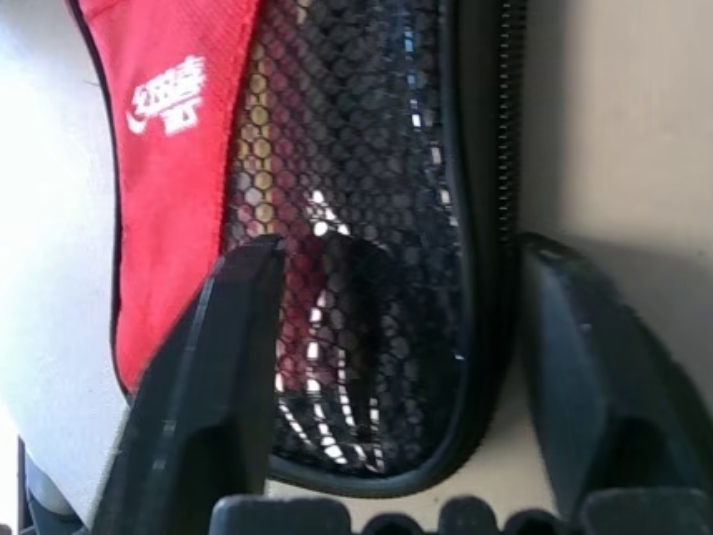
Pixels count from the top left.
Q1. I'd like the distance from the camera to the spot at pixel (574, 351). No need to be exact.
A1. 9 centimetres

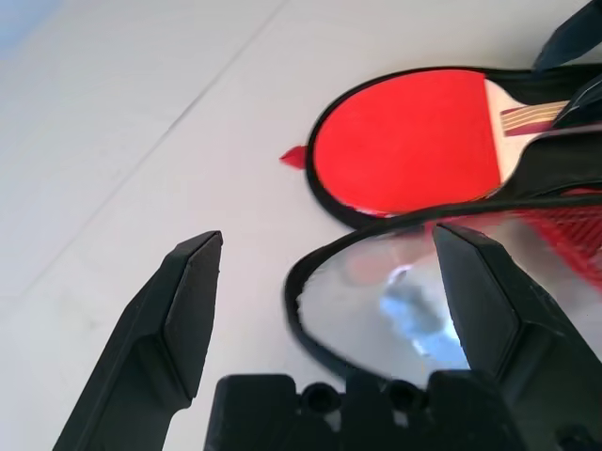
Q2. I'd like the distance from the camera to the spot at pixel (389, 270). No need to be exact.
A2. 28 centimetres

